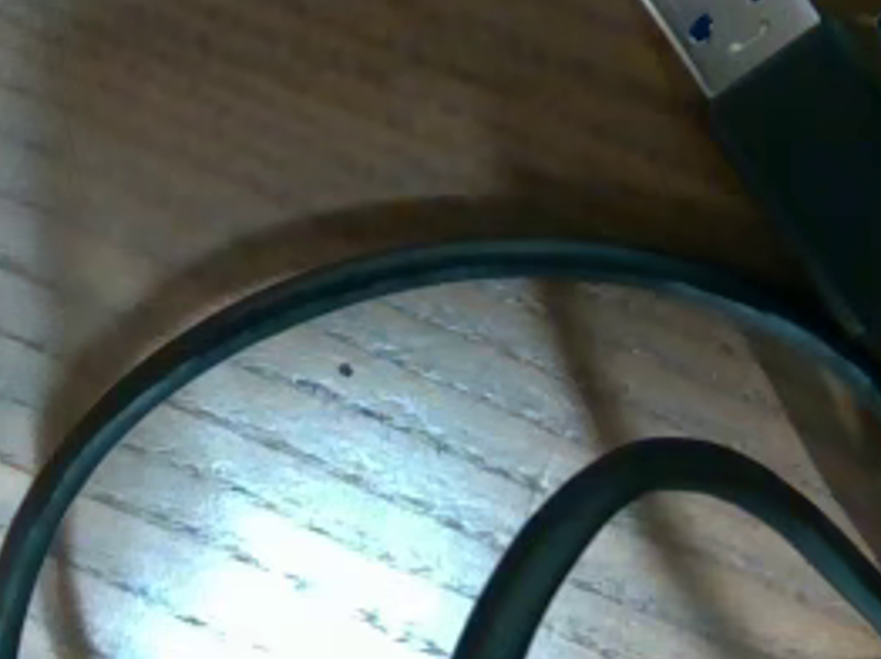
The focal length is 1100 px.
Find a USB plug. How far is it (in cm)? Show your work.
Position in the image: (825, 149)
Opposite edges: (741, 172), (875, 82)
Apparent size = sqrt((875 - 741)^2 + (172 - 82)^2) = 161 px
True size ≈ 1.4 cm
Distance from the camera = focal length * true size / apparent size = 1100 * 1.4 / 161 = 9.6 cm
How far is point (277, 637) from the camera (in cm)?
12.8
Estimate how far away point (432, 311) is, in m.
0.116
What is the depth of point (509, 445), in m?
0.120
